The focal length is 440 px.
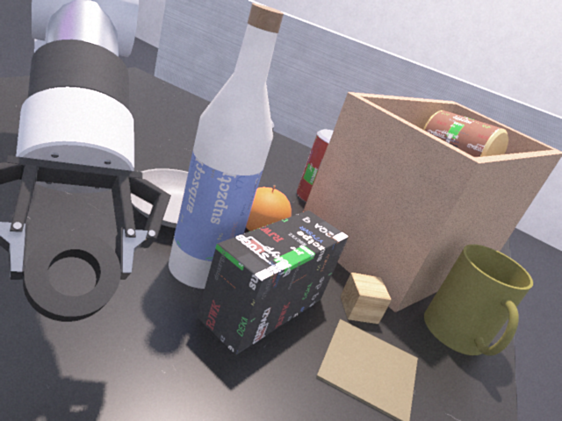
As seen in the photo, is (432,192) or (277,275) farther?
(432,192)

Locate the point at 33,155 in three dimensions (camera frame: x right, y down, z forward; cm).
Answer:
(-16.8, -3.7, 30.0)

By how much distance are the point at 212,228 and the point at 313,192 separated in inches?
9.10

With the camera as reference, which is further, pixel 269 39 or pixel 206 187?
pixel 206 187

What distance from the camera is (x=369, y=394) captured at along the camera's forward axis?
0.44 metres

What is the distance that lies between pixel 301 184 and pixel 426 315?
305mm

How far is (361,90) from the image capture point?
40.55 inches

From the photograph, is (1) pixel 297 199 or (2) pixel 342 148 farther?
(1) pixel 297 199

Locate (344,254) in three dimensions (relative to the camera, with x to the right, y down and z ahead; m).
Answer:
(0.090, 0.063, 0.629)

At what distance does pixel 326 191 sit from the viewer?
2.100ft

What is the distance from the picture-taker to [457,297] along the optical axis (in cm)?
53.1

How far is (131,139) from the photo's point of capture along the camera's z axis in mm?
337

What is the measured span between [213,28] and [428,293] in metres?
0.86

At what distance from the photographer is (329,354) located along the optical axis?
472mm

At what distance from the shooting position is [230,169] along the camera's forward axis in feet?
1.43

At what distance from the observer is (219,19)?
3.674 ft

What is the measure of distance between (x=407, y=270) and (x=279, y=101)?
688 millimetres
